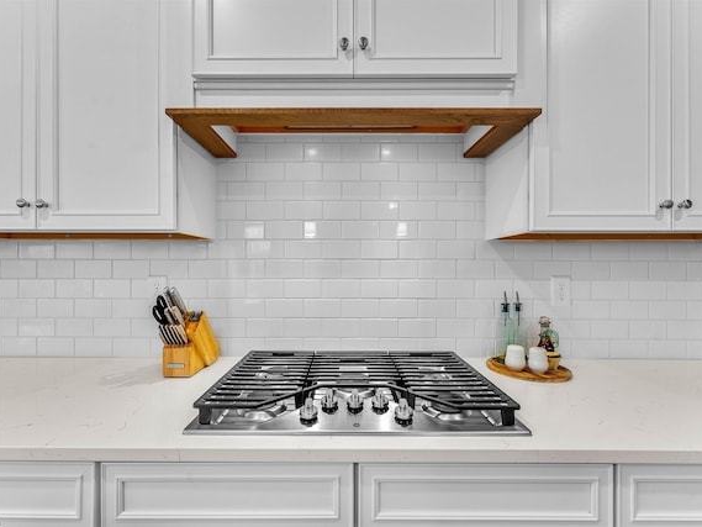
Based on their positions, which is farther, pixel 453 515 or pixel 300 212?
pixel 300 212

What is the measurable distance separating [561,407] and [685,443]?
0.28 meters

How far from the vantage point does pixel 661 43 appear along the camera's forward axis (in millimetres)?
1319

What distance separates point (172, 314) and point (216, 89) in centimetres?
79

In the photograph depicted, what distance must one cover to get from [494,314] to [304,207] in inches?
36.3

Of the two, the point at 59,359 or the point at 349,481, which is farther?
the point at 59,359

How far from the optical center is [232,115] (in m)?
1.27

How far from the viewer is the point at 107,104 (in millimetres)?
1287

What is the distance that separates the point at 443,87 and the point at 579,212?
59 centimetres

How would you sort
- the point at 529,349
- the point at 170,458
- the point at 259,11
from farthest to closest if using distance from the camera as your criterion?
1. the point at 529,349
2. the point at 259,11
3. the point at 170,458

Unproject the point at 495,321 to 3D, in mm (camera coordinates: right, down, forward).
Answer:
(610, 246, 1736)

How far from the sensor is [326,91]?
1275 mm

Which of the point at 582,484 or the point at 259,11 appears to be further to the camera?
the point at 259,11

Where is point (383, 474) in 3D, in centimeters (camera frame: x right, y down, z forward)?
(8, 51, 98)

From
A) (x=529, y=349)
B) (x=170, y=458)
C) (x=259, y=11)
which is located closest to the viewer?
(x=170, y=458)

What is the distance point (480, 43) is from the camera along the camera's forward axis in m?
1.26

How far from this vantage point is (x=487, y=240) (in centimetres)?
171

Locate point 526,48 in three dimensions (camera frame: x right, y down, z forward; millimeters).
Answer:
(551, -677, 1293)

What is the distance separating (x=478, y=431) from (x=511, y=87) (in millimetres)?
1021

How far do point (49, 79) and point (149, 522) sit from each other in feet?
4.45

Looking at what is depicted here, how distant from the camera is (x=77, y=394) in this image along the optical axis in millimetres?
1269

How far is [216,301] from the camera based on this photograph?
171 cm

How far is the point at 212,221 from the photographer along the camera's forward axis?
1662 millimetres
